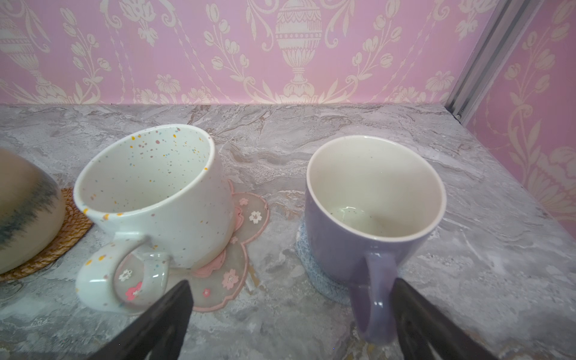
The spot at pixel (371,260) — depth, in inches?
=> about 4.2 in
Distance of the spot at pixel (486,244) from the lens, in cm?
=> about 19.7 cm
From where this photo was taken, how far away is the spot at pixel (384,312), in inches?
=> about 3.6 in
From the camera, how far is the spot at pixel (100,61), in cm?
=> about 40.6 cm
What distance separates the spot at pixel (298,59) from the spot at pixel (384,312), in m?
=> about 0.395 m
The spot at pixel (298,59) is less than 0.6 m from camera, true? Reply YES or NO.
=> YES
